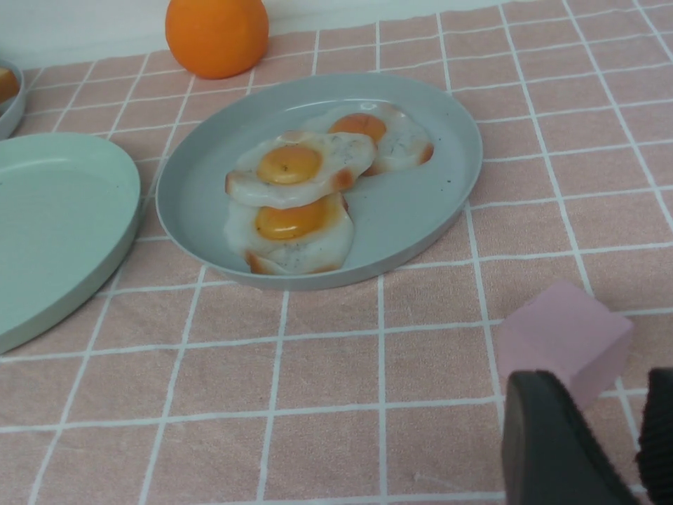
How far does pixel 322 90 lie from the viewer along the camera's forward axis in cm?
43.0

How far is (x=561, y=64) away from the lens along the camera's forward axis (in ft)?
1.405

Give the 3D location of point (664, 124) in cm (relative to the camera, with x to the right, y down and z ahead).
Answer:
(18.8, -7.4, 36.6)

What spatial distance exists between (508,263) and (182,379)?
16.4 cm

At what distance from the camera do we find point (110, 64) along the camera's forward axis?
0.540 meters

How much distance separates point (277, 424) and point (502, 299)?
0.118m

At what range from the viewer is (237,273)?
31.0cm

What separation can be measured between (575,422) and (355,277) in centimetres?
22.3

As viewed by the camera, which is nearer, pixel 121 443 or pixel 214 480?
pixel 214 480

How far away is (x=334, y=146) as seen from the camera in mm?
371

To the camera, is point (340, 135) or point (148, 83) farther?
point (148, 83)

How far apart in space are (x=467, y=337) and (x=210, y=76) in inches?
12.10

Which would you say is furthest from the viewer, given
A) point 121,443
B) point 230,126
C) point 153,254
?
point 230,126

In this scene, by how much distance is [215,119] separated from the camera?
41.6cm

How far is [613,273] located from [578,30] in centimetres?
23.8

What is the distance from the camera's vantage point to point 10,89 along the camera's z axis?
483 mm

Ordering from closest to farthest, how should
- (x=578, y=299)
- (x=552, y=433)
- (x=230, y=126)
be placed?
1. (x=552, y=433)
2. (x=578, y=299)
3. (x=230, y=126)

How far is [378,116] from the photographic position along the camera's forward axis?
403 millimetres

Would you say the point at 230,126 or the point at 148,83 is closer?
the point at 230,126

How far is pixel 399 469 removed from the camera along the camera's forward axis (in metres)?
0.243

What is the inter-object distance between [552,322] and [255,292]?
0.493ft

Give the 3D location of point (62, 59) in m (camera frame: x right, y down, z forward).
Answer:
(-0.238, -0.167, 0.562)

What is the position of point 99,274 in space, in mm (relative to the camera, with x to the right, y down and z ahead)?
(-122, 11, 330)
